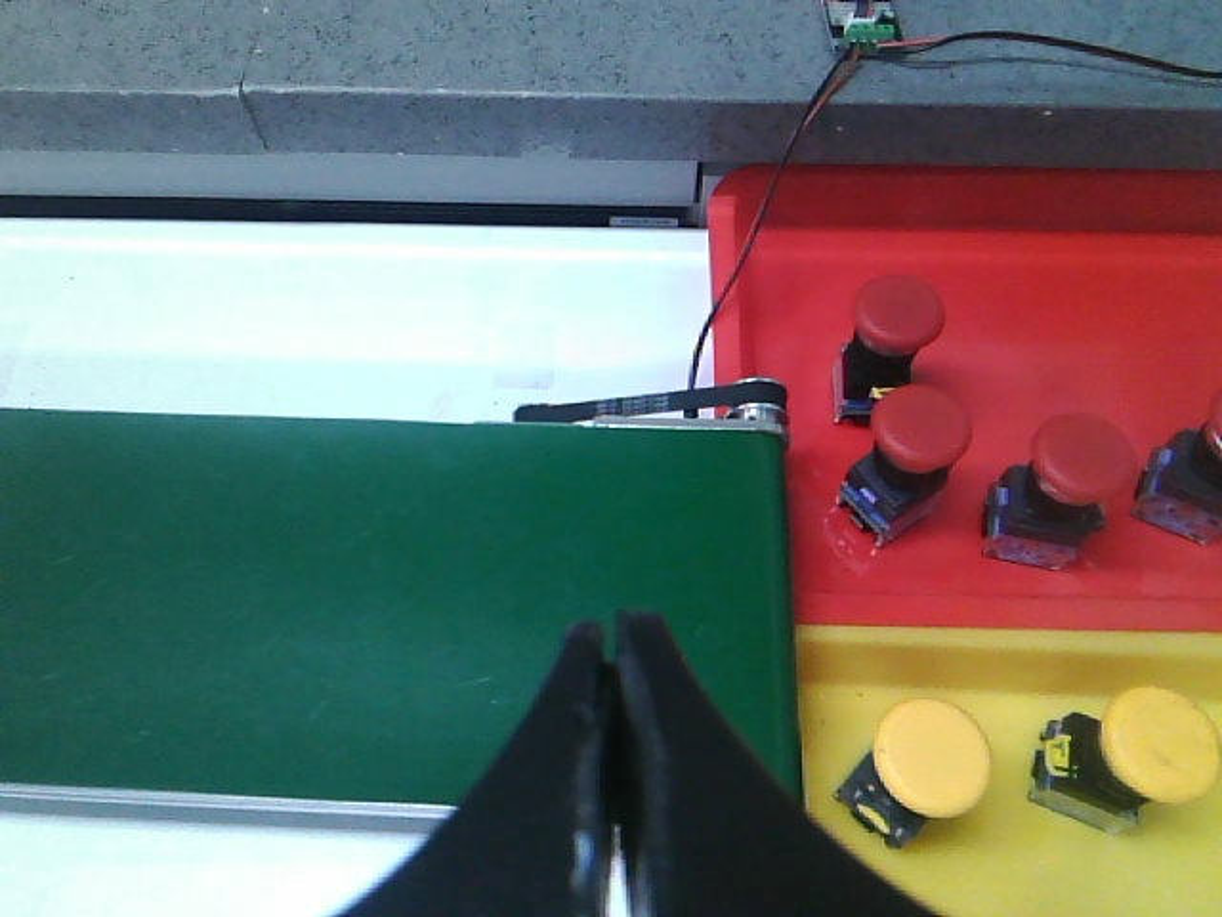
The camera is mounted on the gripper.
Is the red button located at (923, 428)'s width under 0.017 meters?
No
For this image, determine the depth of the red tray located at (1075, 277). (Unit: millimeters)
498 millimeters
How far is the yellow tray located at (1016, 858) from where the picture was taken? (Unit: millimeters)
359 millimeters
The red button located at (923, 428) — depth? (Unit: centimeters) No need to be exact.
37 centimeters
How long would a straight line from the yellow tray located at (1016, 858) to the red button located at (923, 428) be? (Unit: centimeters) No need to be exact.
17 centimeters
